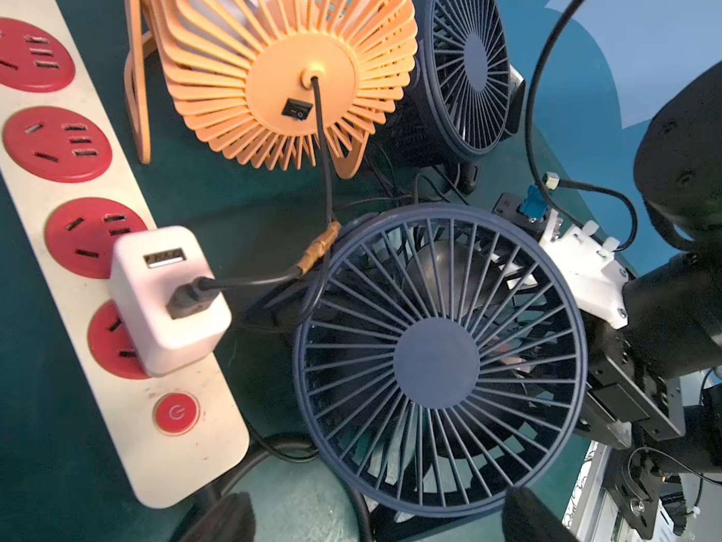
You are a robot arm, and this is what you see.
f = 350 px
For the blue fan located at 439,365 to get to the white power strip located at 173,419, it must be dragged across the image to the left.
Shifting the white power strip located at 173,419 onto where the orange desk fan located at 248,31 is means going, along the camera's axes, 2.8 centimeters right, 14.7 centimeters up and 0.5 centimeters forward.
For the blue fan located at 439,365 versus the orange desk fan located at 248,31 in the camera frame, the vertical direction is down.
